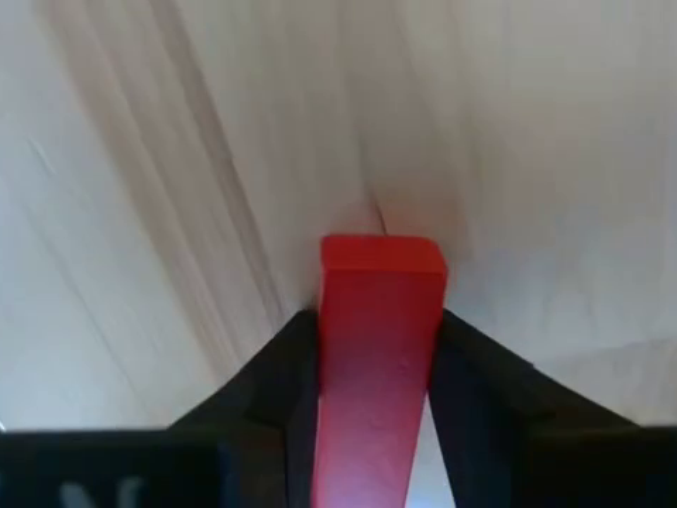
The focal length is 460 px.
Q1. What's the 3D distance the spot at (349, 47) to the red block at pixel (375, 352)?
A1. 2.2 in

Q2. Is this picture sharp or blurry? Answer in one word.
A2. Blurry

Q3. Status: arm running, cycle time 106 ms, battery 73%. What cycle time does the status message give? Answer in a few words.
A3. 106 ms

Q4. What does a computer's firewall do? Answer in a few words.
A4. Blocks unwanted network traffic

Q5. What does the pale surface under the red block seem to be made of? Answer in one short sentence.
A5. It seems to be made of wood.

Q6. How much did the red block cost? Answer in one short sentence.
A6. I can't tell the red block's price from a photo.

